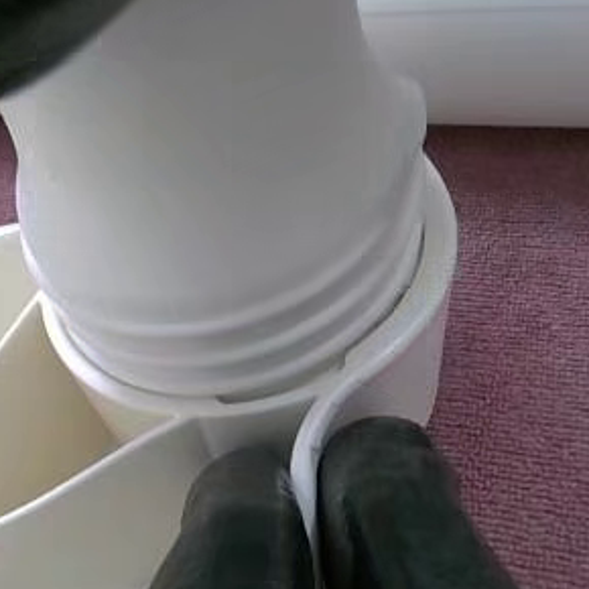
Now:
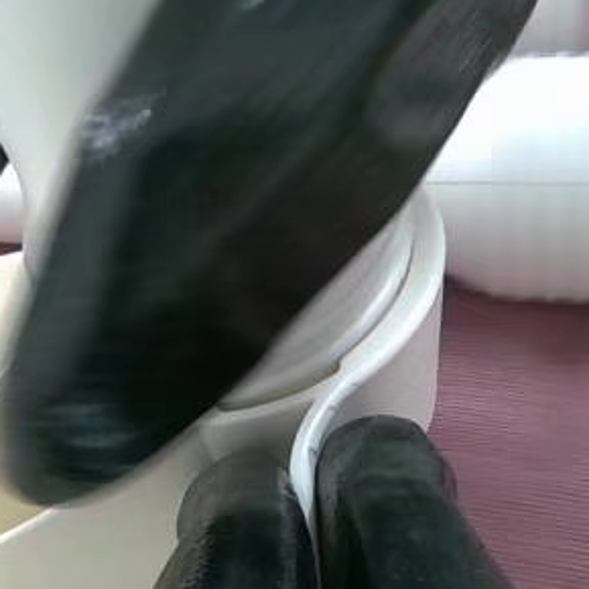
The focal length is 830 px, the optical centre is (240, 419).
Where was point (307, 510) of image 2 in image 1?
on the gripper
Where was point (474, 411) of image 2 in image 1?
out of view
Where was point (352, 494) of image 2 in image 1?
on the gripper
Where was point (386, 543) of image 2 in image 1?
on the gripper
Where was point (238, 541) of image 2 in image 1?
on the gripper
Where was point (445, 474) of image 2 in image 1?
on the gripper
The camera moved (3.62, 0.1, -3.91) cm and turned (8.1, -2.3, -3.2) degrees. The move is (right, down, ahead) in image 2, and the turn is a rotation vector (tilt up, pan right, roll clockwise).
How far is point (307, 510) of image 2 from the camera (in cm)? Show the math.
Same point in image 1: it moves with the camera, so can't triangulate
Estimated depth ≈ 8.1 cm
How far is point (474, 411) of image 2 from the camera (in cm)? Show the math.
Same point in image 1: out of view, so can't triangulate
Estimated depth ≈ 16.7 cm
